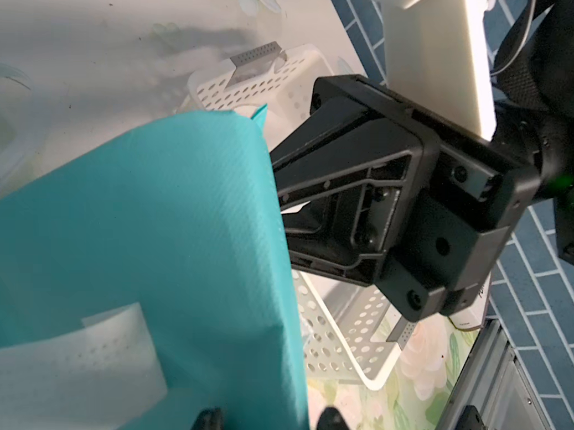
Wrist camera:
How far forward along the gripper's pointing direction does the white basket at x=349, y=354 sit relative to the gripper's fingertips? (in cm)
16.4 cm.
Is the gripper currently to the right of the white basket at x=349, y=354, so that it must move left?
No.
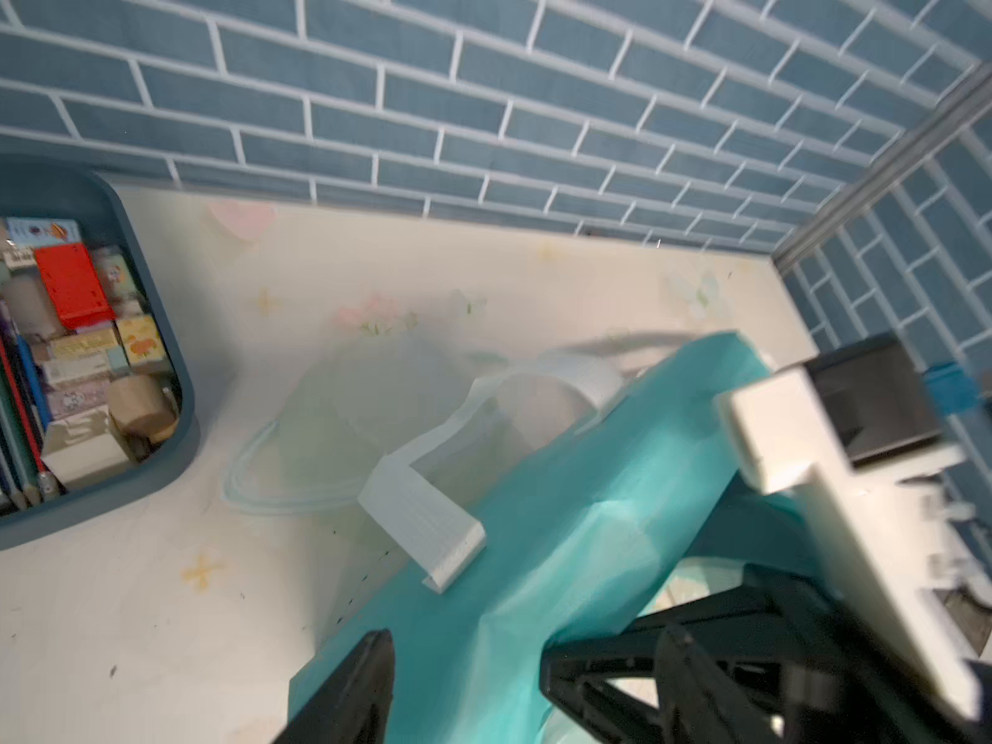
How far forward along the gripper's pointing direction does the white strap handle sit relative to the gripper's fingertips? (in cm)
6.3 cm.
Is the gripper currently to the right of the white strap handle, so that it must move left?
Yes.
